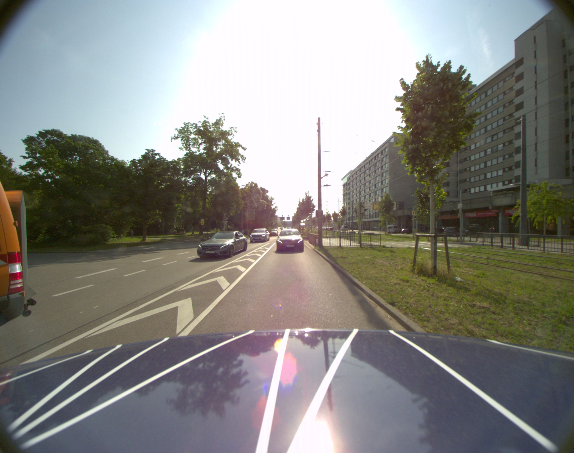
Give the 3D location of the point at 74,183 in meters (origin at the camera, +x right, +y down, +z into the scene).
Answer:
(-21.36, -4.53, 20.15)

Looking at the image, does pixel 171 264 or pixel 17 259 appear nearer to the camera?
pixel 17 259

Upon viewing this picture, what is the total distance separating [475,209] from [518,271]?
44.8 m

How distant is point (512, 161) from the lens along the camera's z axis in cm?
4194

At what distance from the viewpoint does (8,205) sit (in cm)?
301

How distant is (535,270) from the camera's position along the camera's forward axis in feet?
24.3

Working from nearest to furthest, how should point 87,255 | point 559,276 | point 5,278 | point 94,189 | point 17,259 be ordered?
point 5,278 → point 17,259 → point 559,276 → point 87,255 → point 94,189

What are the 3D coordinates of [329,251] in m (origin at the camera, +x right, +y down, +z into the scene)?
(2.57, 1.42, 12.54)

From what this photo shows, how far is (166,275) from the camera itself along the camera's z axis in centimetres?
751

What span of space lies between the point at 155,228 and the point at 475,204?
79.3m

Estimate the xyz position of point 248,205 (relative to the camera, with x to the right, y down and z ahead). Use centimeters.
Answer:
(-812, -478, 4079)

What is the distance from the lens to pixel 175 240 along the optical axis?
29143 millimetres

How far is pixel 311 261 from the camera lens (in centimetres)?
960

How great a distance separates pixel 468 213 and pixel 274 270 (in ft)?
157

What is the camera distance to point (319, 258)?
10.4m

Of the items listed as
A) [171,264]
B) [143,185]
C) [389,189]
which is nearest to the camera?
[171,264]

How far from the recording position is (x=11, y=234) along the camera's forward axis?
2.87 m

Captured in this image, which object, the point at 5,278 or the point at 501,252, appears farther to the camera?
the point at 501,252

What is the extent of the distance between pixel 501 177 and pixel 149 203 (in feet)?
220

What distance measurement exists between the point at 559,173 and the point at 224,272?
56.6 metres

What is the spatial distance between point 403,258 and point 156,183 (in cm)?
2947

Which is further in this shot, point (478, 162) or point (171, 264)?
point (478, 162)

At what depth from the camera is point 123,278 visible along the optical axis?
7361 millimetres
